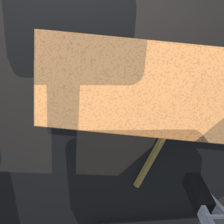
Estimate the distance between the fingertips and the driver bit. Answer in cm. Just the number.

4.2

Estimate the distance between the fingertips and the box at x=151, y=87. Answer in cm. Just the number.

5.6

